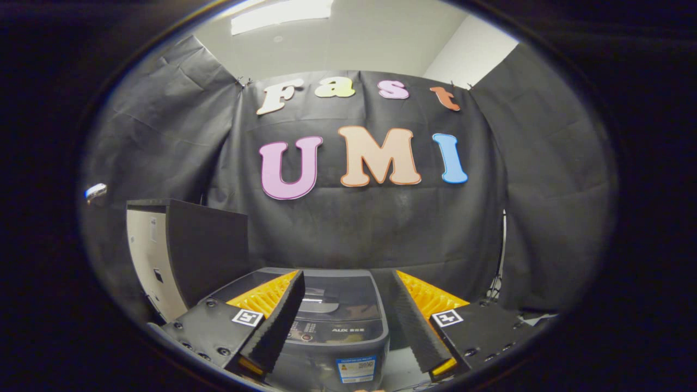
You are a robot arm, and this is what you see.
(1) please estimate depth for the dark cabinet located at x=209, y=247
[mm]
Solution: 302 millimeters, roughly.
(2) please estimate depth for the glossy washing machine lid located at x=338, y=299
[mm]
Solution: 334 millimeters, roughly.
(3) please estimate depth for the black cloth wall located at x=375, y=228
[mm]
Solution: 656 millimeters, roughly.
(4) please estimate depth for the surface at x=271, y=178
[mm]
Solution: 702 millimeters, roughly.
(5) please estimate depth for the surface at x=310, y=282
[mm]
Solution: 428 millimeters, roughly.
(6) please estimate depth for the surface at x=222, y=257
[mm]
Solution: 347 millimeters, roughly.
